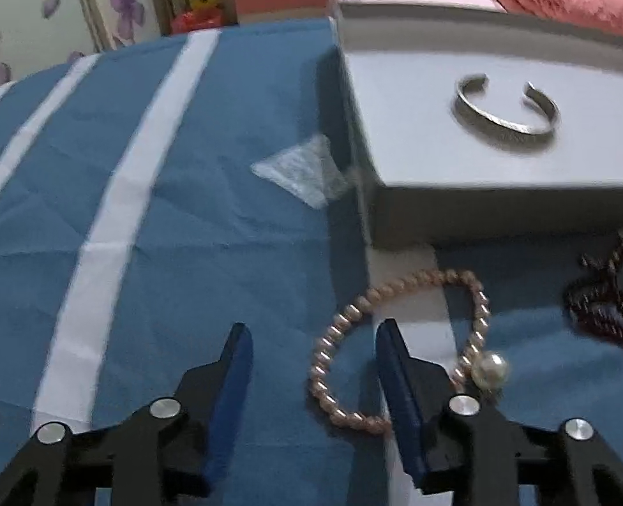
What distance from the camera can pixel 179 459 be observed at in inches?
2.58

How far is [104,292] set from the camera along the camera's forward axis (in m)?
0.150

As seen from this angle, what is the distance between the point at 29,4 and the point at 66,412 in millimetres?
1229

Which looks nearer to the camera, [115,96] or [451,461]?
[451,461]

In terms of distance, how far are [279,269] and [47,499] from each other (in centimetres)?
11.7

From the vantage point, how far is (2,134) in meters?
0.249

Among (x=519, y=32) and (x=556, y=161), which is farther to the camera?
(x=519, y=32)

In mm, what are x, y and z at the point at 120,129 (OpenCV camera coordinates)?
(-124, -78, 225)

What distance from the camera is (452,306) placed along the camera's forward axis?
0.138 meters

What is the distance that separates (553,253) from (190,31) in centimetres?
189.1

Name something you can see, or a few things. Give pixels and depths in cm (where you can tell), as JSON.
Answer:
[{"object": "small plastic bag", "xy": [302, 166], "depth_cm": 18.9}, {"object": "box", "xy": [570, 202], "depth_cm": 13.1}, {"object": "pink pearl bracelet", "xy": [419, 279]}]

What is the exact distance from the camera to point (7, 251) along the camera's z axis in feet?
0.551

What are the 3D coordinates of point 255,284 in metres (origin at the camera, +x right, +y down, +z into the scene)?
(-0.021, 0.012, 0.149)

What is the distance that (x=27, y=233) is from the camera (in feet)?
0.572

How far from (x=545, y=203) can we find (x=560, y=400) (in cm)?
7.3

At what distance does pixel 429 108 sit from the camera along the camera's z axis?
0.697ft

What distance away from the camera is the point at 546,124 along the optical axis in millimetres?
201
